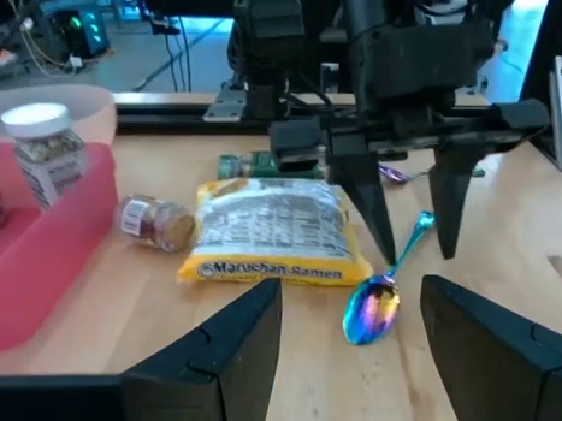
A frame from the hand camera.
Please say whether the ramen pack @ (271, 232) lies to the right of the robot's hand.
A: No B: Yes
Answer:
A
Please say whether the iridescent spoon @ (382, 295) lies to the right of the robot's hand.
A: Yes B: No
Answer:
A
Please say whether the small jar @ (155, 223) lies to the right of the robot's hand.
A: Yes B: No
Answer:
B
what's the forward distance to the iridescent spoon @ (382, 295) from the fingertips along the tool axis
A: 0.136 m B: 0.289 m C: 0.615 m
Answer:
A
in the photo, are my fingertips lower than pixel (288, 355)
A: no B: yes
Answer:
A
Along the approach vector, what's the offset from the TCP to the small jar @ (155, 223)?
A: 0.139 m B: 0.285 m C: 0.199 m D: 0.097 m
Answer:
C
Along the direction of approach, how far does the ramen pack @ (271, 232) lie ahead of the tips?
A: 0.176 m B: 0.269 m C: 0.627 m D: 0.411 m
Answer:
A
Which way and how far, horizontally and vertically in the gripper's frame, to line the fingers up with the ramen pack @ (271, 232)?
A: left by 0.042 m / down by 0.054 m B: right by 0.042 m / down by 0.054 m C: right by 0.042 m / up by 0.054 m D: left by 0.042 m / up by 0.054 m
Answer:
A
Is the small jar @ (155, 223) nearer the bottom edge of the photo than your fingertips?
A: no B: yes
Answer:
A
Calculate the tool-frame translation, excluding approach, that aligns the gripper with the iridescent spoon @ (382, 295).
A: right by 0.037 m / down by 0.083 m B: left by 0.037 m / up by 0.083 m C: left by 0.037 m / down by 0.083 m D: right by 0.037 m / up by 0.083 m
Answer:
A
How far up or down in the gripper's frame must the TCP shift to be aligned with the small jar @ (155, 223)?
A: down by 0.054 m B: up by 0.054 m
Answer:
A
